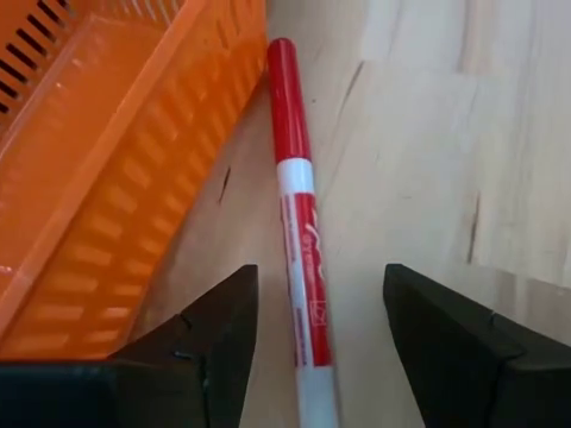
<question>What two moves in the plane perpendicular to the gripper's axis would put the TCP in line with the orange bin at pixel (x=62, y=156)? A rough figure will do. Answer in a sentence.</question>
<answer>You'd move 9 cm left and 3 cm up.</answer>
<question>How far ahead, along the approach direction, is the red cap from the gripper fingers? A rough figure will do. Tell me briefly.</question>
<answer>Roughly 2 cm.</answer>
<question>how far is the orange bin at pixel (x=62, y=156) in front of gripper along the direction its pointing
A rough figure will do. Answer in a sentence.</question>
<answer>That'd be 4 cm.</answer>
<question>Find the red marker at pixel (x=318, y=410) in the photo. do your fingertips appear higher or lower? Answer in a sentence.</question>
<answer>In the photo, the fingertips appear higher than the red marker at pixel (x=318, y=410).</answer>
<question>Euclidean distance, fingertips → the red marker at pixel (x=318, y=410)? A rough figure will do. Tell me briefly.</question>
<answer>3 cm, roughly.</answer>
